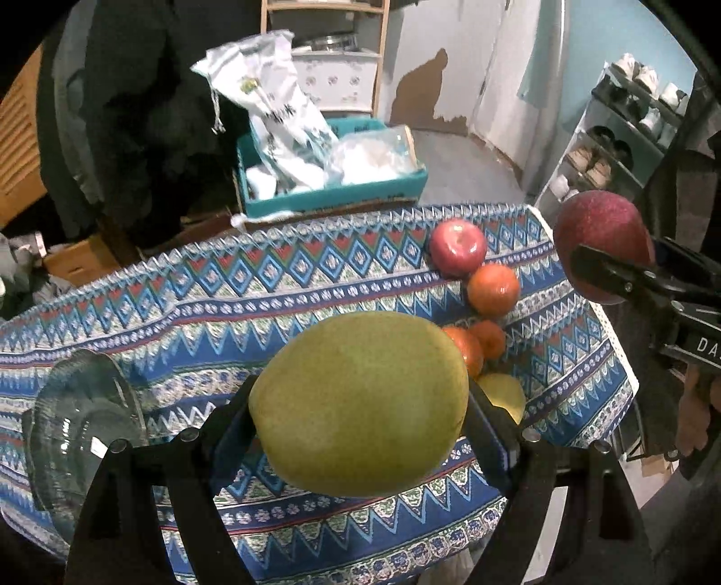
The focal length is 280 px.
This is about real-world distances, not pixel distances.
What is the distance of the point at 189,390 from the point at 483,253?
35.4cm

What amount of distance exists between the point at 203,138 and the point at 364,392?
0.567m

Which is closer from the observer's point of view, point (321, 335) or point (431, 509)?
point (321, 335)

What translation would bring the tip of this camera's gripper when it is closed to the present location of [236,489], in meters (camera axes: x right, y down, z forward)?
(-0.102, 0.121, 0.046)

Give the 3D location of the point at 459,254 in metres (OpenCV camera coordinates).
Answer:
(0.119, -0.058, 0.309)

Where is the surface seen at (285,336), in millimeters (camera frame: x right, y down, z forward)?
(-76, 34, 276)

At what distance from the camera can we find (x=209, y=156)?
441 millimetres

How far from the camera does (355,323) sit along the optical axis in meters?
0.085

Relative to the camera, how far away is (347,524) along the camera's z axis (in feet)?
0.596

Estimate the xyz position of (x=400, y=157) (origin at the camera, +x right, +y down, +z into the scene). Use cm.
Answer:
(8.1, -28.4, 48.1)

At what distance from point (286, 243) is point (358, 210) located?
0.220 m

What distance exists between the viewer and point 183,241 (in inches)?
24.93

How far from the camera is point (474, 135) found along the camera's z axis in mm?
1500

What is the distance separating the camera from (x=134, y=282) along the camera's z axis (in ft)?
0.898

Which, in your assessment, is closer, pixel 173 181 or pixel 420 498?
pixel 420 498

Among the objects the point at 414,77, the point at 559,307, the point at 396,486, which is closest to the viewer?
the point at 396,486

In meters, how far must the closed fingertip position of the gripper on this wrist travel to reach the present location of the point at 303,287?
0.198

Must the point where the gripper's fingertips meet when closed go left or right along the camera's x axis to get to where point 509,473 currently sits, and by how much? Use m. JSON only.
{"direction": "right", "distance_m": 0.043}

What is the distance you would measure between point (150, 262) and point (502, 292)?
1.460 feet

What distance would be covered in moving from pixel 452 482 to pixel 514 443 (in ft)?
0.640

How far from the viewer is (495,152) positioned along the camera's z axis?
1.414 meters

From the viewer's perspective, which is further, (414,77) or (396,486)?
(414,77)

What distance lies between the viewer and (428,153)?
1282 mm

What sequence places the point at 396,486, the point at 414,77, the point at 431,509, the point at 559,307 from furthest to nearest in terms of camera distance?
the point at 414,77 > the point at 559,307 > the point at 431,509 > the point at 396,486

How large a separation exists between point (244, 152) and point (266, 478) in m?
0.566

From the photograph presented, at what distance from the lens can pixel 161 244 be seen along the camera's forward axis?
0.640 m

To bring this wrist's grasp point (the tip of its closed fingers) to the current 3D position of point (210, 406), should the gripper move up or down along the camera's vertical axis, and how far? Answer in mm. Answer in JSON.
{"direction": "down", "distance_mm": 57}
